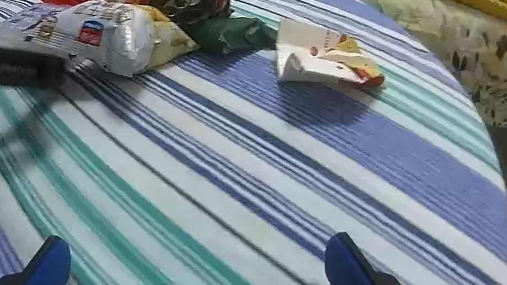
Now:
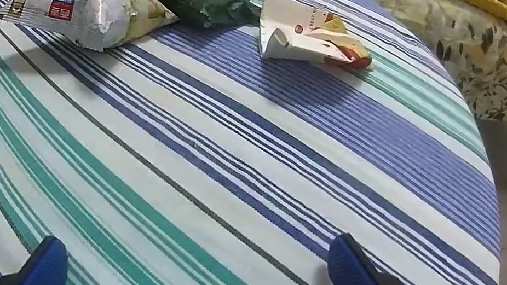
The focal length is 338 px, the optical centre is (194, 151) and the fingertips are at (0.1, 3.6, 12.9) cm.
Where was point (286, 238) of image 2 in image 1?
[302, 253]
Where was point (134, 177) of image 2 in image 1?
[161, 199]
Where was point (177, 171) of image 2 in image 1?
[201, 192]
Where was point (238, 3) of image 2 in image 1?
[255, 27]
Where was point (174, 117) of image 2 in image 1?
[197, 142]
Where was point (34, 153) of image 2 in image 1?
[67, 178]
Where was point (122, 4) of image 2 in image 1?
[148, 31]
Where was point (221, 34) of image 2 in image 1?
[240, 59]
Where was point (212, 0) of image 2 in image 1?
[229, 26]
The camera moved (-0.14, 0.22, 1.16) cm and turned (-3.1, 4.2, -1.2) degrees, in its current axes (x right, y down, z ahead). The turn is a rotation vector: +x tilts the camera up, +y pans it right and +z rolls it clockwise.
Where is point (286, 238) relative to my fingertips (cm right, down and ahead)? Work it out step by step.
In image 1: (302, 253)
Lens distortion: too large to triangulate
Depth: about 12.5 cm
Right of the camera: about 3.6 cm
Down from the camera: about 3.4 cm
From the fingertips = (right, down, depth) - fingertips = (3.6, 3.4, 12.5) - (0.1, 3.6, 12.9) = (3.5, -0.2, -0.4) cm
Would closing now pinch that exact spot? maybe
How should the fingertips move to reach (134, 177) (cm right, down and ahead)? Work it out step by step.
In image 1: (161, 199)
Lens distortion: small
Corrected for the turn = (161, 199) rotated by (3.1, -4.2, 1.2) degrees = (135, 180)
Shift in y = 180 - 177 = 3 px, too small to triangulate
Depth: about 14.2 cm
Right of the camera = (x - centre x) * depth / focal length = (134 - 194) * 14.2 / 338 = -2.5 cm
Down from the camera = (y - centre y) * depth / focal length = (177 - 151) * 14.2 / 338 = 1.1 cm
From the fingertips = (right, down, depth) - fingertips = (-2.5, 1.1, 14.2) - (0.1, 3.6, 12.9) = (-2.6, -2.5, 1.3) cm
Would closing now pinch that exact spot? no
